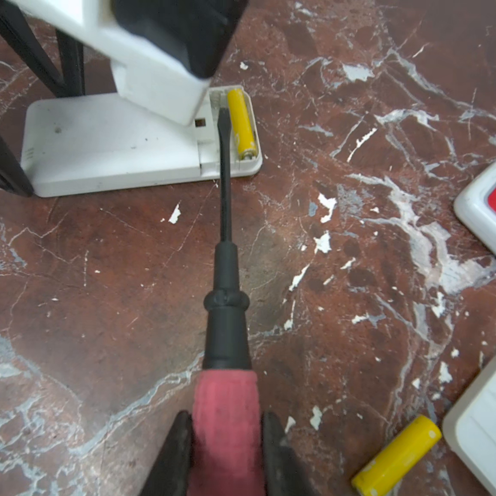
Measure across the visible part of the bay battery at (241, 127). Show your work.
True span ≈ 4.2 cm
Edge pixels: (232, 89), (249, 156)
Span in the image = √((249 - 232)² + (156 - 89)²) = 69 px
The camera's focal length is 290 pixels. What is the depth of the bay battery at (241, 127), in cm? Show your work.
Depth = focal length × true span / span in the image = 290 × 4.2 / 69 = 17.7 cm
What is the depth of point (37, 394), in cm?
13.3
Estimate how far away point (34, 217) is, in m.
0.159
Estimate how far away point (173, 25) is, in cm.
7.1
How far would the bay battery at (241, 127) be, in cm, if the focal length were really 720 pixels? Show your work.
Depth = focal length × true span / span in the image = 720 × 4.2 / 69 = 43.8 cm
